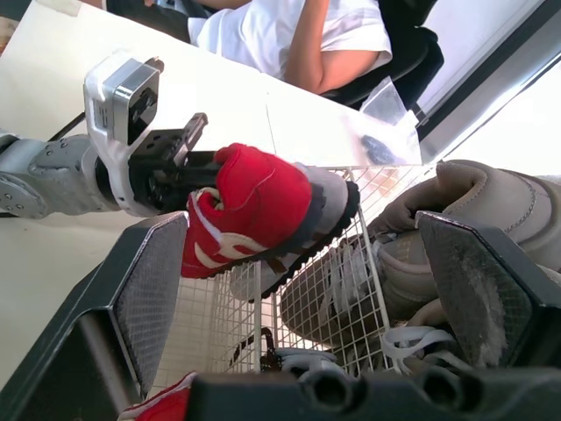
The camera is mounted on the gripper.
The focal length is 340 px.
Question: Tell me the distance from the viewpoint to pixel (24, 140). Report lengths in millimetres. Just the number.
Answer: 269

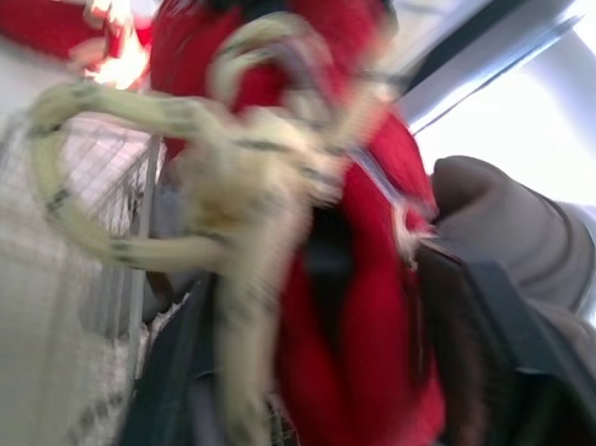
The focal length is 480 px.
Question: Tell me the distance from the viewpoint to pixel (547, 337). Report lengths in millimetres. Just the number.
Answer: 70

